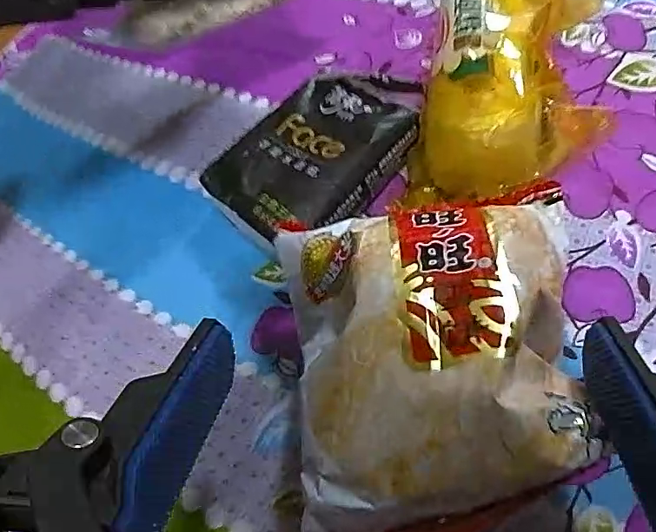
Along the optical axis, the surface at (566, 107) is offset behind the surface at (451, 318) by 3.0 cm.
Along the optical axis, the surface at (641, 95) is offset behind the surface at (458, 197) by 2.3 cm.
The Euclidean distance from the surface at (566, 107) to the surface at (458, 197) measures 4.2 cm.
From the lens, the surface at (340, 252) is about 12.9 cm away.
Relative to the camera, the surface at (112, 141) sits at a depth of 21.6 cm.
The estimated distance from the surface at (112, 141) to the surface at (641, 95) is 22.1 cm.
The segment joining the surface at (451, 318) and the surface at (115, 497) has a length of 7.4 cm.
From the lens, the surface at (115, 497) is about 7.3 cm away.
